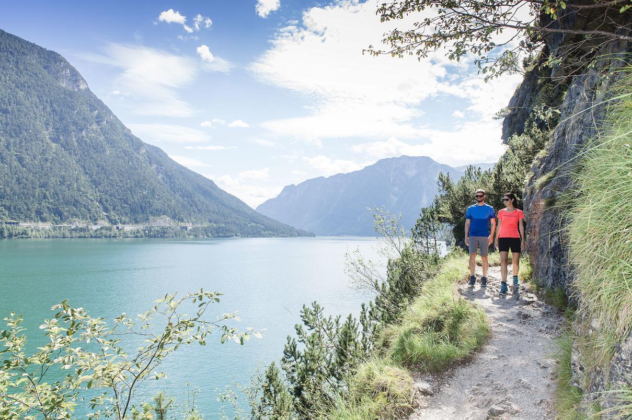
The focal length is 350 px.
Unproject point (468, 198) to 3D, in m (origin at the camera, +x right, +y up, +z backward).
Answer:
(7.47, 0.55, -17.28)

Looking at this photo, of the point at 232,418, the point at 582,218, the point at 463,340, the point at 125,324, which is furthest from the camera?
the point at 232,418

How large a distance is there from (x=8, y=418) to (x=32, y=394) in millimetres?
629

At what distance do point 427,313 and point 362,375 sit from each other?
2374mm

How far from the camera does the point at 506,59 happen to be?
485 cm

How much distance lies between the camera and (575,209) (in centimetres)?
382

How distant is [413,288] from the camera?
11.1m

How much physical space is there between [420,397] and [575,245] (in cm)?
309

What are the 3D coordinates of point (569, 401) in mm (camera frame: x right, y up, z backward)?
(2593, -1967, -3627)

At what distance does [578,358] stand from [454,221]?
15.1 metres

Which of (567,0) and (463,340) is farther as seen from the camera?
(463,340)

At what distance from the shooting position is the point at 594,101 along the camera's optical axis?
15.6 ft

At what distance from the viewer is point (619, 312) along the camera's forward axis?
2578 mm

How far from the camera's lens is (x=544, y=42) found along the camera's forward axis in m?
9.65

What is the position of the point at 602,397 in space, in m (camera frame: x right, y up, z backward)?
(2.13, -1.40, -2.63)

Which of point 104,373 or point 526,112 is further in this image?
point 526,112

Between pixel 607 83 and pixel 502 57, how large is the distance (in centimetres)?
128

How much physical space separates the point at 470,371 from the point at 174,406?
11.5 m

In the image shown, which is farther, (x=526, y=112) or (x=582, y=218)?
(x=526, y=112)

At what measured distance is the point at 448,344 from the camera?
6.21 metres

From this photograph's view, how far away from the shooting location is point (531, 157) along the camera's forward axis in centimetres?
1456

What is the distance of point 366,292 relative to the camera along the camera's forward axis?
13.1 meters

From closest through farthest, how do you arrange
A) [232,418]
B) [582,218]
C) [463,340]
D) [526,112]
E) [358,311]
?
[582,218], [463,340], [232,418], [526,112], [358,311]
